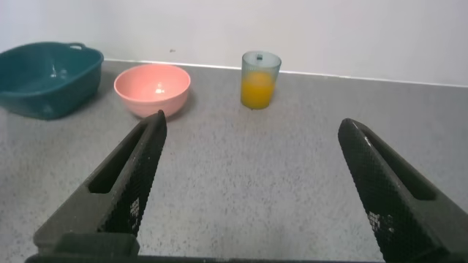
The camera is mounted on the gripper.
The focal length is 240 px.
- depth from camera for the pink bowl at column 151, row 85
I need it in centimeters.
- Approx. 53.7 centimeters.
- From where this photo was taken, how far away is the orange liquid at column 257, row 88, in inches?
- Approx. 20.1 inches.
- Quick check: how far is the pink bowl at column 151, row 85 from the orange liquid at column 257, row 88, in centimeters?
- Approx. 23.9 centimeters.
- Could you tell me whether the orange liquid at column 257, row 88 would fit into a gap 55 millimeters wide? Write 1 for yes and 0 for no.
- 0
